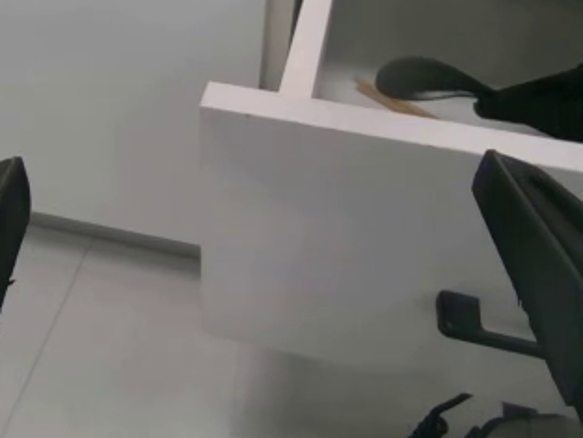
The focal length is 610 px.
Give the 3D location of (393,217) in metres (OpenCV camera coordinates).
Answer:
(0.042, -0.001, 0.267)

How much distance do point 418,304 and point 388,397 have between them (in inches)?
17.56

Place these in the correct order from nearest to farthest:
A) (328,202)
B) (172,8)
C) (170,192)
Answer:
1. (328,202)
2. (172,8)
3. (170,192)

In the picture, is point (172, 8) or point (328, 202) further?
point (172, 8)

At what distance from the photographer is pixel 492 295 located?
0.304 metres

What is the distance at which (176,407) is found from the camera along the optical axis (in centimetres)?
68.4

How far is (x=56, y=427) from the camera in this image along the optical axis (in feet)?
2.117

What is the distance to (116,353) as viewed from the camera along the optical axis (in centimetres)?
70.9

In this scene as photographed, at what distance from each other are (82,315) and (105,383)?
0.093 m

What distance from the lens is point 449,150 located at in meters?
0.232

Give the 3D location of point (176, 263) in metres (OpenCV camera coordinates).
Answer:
(-0.154, 0.058, 0.789)

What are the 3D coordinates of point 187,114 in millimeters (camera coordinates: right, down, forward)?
(-97, -96, 547)

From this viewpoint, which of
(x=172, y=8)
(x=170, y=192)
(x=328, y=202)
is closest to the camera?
(x=328, y=202)

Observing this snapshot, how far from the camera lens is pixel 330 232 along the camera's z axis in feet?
0.924

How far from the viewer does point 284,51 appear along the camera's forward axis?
0.485m

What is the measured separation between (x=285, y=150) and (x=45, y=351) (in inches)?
22.30

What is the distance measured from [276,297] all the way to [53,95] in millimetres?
337

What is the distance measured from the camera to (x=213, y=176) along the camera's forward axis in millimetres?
263

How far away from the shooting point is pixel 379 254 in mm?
289

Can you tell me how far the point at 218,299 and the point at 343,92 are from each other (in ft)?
0.743

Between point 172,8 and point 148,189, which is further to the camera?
point 148,189

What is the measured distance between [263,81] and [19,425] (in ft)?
1.509
